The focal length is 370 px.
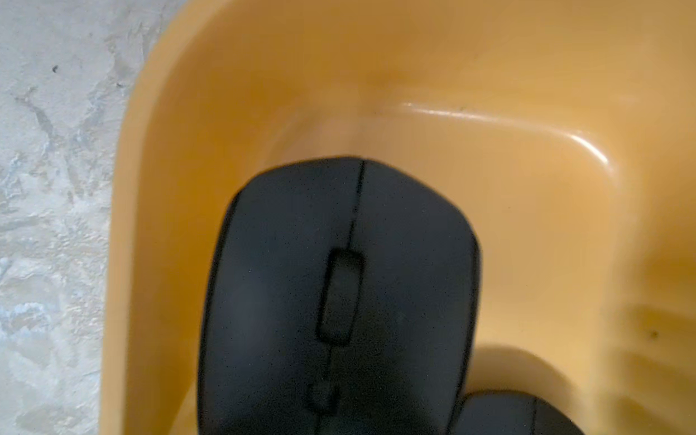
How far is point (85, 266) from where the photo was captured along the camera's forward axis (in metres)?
0.136

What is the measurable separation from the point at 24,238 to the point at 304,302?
0.424 ft

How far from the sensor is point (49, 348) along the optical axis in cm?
13.6

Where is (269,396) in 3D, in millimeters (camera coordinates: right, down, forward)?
(-16, 34, 73)

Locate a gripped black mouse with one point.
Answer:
(337, 299)

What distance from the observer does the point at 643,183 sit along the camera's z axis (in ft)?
0.428

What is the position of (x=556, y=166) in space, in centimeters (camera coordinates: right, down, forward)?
(6.9, -1.5, 13.2)

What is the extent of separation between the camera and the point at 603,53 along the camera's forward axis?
97mm

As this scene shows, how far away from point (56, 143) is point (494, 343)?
0.568ft

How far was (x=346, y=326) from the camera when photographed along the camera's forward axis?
7.5 centimetres

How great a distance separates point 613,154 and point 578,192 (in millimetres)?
15

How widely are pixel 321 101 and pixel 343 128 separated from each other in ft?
0.036

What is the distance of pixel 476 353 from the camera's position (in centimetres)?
13.4

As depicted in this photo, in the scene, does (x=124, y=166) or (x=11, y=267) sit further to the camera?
(x=11, y=267)

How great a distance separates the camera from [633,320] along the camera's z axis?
0.429 feet

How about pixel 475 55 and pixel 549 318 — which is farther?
pixel 549 318

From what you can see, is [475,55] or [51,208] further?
[51,208]

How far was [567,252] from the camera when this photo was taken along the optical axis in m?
0.134
